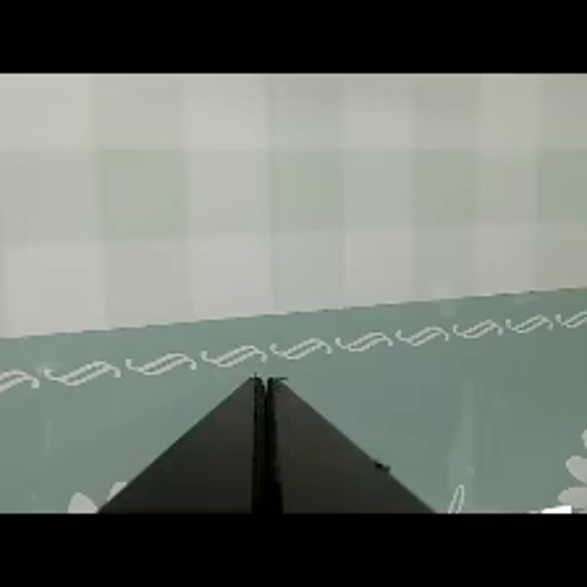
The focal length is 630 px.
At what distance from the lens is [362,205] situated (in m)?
0.31

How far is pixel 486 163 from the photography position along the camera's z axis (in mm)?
332

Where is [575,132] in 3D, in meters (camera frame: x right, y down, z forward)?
(0.167, -0.095, 0.348)

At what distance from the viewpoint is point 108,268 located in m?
0.28

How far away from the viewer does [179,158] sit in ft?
0.92

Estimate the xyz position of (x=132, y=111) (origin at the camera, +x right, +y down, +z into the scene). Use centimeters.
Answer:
(-6.1, -8.3, 27.0)

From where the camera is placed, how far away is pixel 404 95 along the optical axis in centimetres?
31.1

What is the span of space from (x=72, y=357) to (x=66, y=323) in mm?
15

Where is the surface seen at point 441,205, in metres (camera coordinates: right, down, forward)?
(0.087, -0.051, 0.326)

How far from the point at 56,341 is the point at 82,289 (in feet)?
0.08

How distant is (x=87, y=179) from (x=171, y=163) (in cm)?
3.7

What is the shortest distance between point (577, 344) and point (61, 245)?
291mm

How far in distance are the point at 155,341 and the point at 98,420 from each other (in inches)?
1.70

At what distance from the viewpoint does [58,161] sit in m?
0.26

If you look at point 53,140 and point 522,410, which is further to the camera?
point 522,410

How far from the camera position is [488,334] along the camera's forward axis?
0.35m

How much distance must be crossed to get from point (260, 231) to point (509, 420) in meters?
0.18

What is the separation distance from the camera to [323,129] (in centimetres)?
29.9

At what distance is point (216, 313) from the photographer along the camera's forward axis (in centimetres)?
29.5
